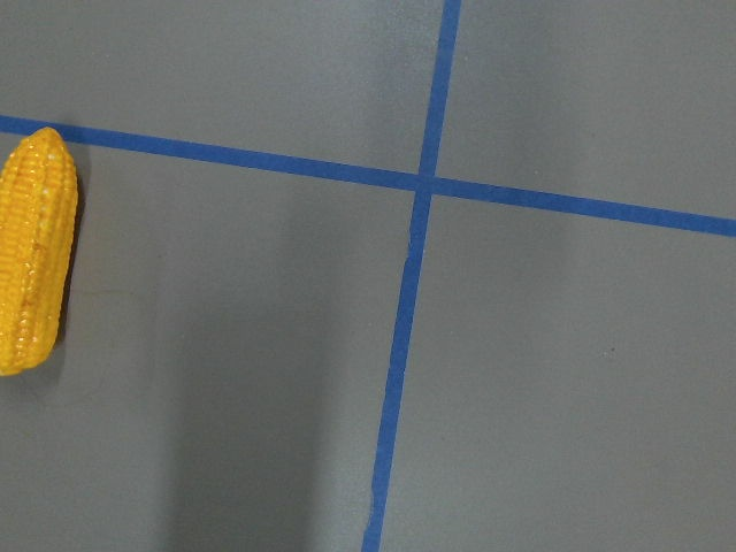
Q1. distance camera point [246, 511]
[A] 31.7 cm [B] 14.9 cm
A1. [A] 31.7 cm

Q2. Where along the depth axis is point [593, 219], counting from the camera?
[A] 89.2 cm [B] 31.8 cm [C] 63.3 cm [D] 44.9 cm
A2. [B] 31.8 cm

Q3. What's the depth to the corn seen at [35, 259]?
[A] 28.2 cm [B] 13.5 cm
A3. [A] 28.2 cm

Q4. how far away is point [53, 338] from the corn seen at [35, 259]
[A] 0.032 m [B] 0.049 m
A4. [B] 0.049 m

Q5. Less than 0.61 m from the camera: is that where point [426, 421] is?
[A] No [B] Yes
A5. [B] Yes

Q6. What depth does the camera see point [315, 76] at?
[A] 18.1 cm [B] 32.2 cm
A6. [B] 32.2 cm

